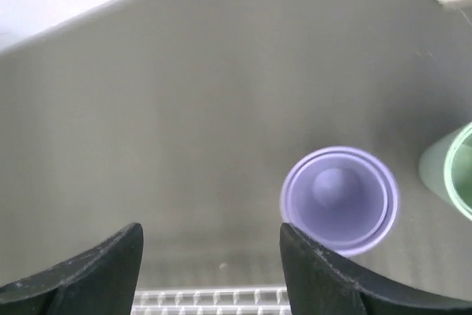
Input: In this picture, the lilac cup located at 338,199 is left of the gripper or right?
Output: right
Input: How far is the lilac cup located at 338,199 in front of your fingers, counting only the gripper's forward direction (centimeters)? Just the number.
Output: 14.2
